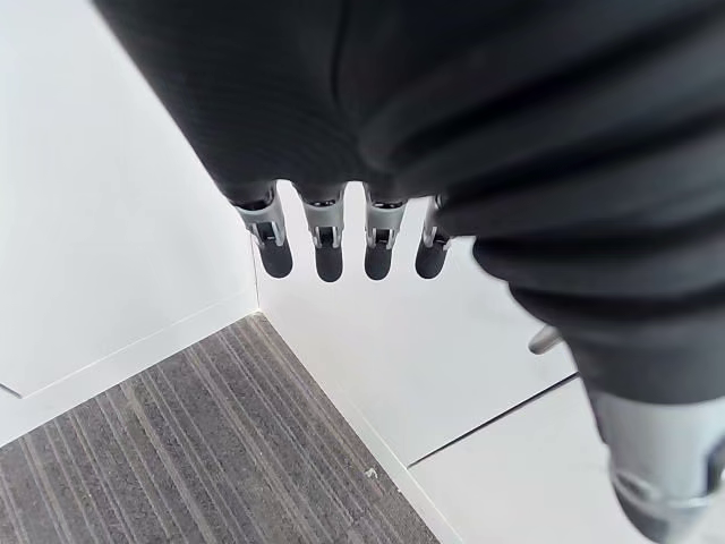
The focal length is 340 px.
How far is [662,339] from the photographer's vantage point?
0.207 ft

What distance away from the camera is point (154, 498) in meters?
0.497

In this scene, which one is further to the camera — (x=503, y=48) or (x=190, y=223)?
(x=190, y=223)

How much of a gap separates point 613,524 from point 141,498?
0.581 m

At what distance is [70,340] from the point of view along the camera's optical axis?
0.454 m

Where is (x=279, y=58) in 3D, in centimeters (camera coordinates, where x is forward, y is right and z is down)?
(5.8, -1.5, -3.7)

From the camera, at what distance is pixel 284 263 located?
15.0cm

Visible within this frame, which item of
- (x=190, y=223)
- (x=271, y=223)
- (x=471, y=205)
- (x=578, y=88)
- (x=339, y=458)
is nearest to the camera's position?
(x=578, y=88)

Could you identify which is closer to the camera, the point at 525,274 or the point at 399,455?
the point at 525,274

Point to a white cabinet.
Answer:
(103, 203)

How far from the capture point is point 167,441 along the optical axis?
53.9 centimetres

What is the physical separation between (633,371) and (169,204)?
0.439 meters

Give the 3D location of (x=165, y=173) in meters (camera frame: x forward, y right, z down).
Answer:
(0.355, -0.210, -0.110)

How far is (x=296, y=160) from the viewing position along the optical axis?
0.263 feet

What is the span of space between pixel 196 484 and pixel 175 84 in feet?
1.999

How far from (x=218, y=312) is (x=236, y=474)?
0.268 metres

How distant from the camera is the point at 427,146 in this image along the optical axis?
0.066m

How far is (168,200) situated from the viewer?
38.4cm
